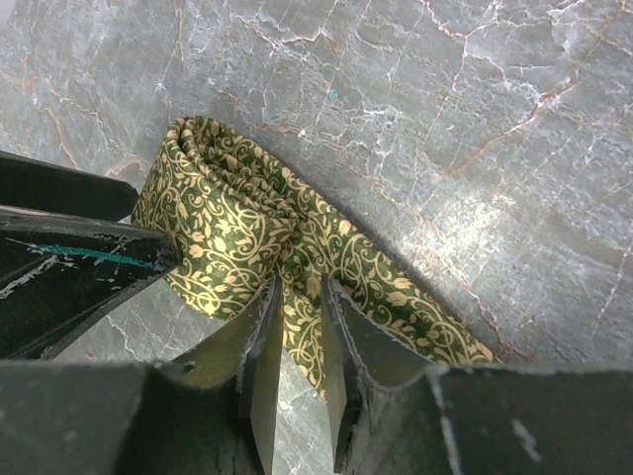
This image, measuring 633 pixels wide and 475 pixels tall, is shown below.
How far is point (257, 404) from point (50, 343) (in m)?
0.082

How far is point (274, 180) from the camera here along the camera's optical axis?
0.157 metres

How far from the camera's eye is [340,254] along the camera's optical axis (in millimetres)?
145

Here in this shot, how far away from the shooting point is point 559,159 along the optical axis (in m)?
0.119

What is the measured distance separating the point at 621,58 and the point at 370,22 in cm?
7.9

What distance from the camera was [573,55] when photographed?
0.118 m

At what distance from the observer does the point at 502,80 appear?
128 millimetres

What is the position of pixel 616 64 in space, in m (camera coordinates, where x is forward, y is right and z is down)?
(0.112, 0.078, -0.045)

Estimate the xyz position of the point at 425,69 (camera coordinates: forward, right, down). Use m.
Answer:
(0.141, 0.036, -0.055)

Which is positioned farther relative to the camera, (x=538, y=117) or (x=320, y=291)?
(x=320, y=291)

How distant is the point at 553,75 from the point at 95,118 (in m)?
0.243

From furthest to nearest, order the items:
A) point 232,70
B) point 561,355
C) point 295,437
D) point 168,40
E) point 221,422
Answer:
point 168,40, point 232,70, point 295,437, point 561,355, point 221,422

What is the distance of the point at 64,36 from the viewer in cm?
28.3

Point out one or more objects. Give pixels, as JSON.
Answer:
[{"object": "olive-green tie", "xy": [226, 213]}]

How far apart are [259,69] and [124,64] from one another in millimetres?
107

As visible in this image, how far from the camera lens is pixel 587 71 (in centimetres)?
11.6

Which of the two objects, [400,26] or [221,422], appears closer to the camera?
[221,422]

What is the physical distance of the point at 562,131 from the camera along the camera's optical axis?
0.118 metres
